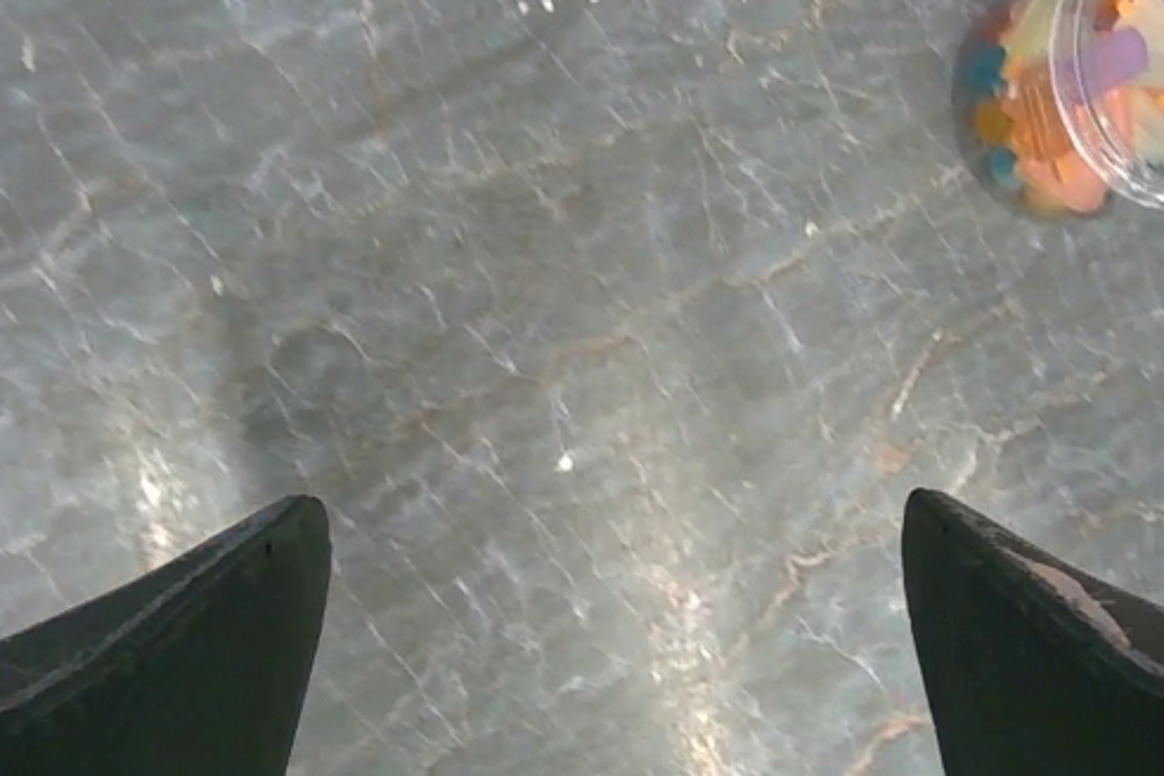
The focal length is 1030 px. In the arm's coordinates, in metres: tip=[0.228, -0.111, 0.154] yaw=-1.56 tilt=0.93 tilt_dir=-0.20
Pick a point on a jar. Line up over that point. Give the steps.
Jar: pixel (1141, 69)
Going straight down, the gripper lands at: (476, 467)
Offset right in the picture ~ 0.196 m
Offset up in the picture ~ 0.117 m
Picture right, in the arm's axes = (cos(yaw), sin(yaw)) = (cos(-1.56), sin(-1.56)) = (0.011, -1.000)
Picture up, in the arm's axes = (-sin(yaw), cos(yaw)) = (1.000, 0.011)
Move = offset right * picture right + offset up * picture up = 0.196 * (0.011, -1.000) + 0.117 * (1.000, 0.011) = (0.119, -0.195) m
New position = tip + move = (0.228, -0.111) + (0.119, -0.195) = (0.347, -0.306) m
Distance to move = sqrt(0.119**2 + (-0.195)**2) = 0.228 m
Already lined up (within 0.02 m)? 0.228 >= 0.02, so no
